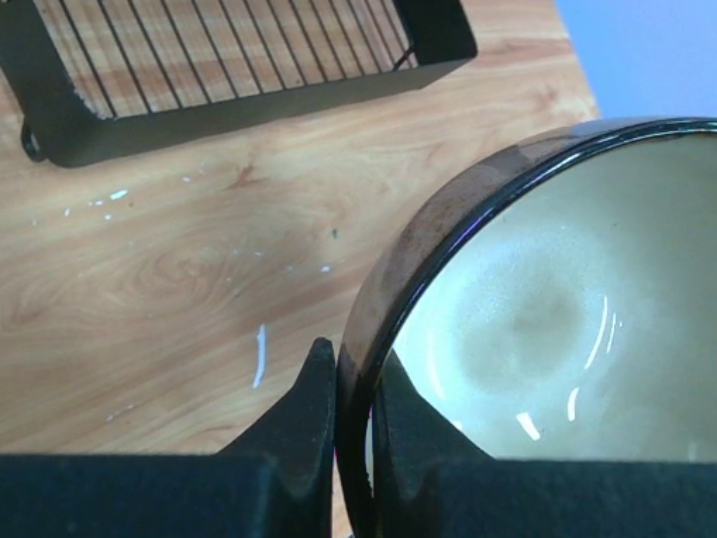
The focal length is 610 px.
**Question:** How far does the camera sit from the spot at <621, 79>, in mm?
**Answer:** Around 710 mm.

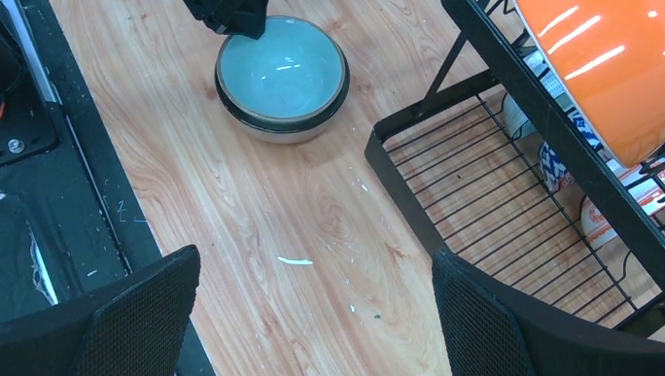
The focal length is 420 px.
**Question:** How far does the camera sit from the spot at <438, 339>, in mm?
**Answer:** Around 397 mm.

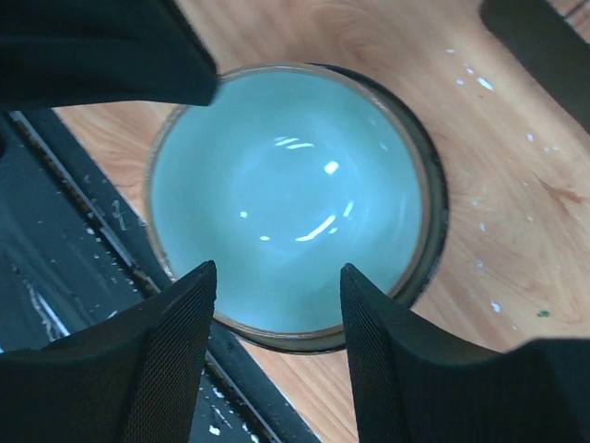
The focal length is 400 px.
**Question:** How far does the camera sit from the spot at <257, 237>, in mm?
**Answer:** Around 203 mm.

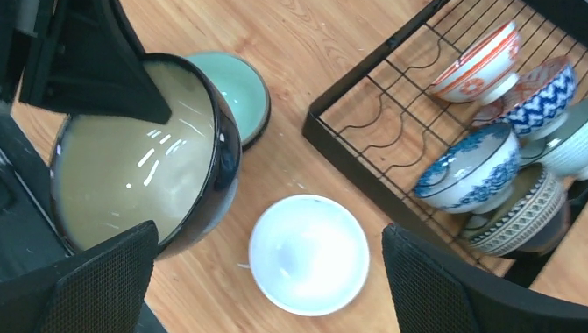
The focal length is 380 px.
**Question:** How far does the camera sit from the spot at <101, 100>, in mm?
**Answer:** Around 228 mm.

